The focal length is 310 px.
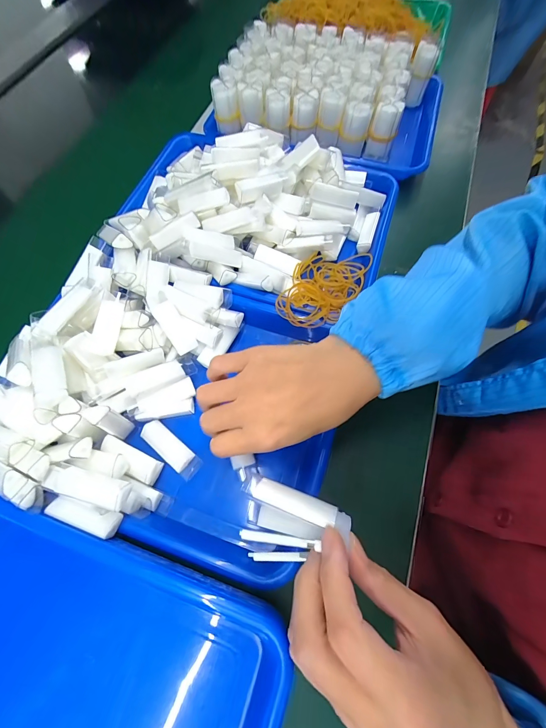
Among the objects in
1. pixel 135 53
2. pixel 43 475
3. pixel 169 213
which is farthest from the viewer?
pixel 135 53

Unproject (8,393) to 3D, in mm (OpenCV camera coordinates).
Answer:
(-224, 25, 253)

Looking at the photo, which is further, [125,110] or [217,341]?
[125,110]

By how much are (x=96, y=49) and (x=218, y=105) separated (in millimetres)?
785

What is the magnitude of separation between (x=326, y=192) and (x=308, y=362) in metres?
0.246

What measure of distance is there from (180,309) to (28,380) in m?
0.145

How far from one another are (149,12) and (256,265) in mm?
902

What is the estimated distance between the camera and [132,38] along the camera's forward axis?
832 millimetres

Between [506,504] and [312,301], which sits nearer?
[506,504]

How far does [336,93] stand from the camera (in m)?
0.416

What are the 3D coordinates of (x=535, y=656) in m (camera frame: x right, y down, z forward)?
(0.147, 0.165, 0.169)

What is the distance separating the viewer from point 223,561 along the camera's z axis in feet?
0.790

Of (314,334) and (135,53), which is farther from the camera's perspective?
(135,53)

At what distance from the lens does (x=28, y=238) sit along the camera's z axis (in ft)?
5.559

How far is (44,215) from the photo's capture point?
5.328 ft

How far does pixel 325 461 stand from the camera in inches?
11.13

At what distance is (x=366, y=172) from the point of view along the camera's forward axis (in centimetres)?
42.1

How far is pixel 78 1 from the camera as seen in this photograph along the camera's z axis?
75.4 cm

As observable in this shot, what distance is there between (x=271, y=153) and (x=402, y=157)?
0.231 metres

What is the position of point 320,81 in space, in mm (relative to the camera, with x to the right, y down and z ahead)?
(62, -379, 423)

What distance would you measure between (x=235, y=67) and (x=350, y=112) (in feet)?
0.560

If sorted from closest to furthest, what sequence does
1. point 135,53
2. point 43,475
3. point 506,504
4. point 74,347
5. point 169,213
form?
1. point 506,504
2. point 43,475
3. point 74,347
4. point 169,213
5. point 135,53

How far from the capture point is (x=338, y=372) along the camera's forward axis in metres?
0.218
